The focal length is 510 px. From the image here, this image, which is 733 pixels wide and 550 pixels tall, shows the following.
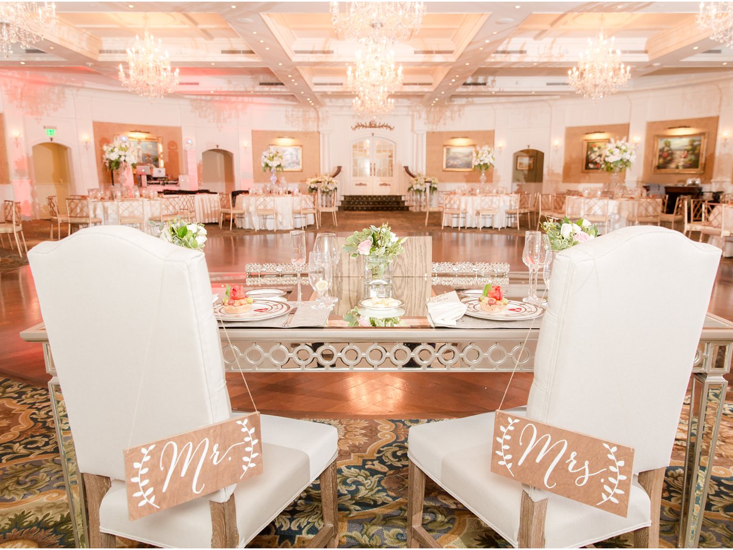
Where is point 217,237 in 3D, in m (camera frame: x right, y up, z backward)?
(-2.96, 0.74, -10.18)

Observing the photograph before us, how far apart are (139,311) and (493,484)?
3.37 ft

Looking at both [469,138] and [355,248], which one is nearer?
[355,248]

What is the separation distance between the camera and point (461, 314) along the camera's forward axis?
1.85 meters

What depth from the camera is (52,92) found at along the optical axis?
42.7ft

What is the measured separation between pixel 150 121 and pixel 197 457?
15737mm

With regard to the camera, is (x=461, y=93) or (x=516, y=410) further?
(x=461, y=93)

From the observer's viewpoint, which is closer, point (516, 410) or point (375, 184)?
point (516, 410)

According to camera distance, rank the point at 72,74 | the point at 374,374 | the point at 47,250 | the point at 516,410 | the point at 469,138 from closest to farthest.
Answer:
the point at 47,250 < the point at 516,410 < the point at 374,374 < the point at 72,74 < the point at 469,138

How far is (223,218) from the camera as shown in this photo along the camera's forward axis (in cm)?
1257

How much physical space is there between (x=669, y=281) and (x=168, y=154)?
1613 cm

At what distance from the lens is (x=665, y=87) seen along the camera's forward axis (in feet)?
42.1

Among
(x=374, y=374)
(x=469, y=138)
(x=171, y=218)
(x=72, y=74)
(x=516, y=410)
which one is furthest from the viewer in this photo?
(x=469, y=138)

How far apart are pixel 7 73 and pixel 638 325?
1503 centimetres

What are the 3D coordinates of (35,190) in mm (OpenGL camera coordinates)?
(-8508, 2162, -13229)

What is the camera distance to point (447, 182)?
1675 centimetres

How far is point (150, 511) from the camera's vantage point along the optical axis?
1082 millimetres

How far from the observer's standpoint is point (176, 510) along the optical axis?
134 cm

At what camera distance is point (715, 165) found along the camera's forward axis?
1216cm

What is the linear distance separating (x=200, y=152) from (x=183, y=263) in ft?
52.7

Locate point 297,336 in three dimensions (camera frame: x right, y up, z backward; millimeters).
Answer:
(-228, -206, -1704)

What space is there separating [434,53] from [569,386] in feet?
32.7

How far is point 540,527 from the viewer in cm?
128
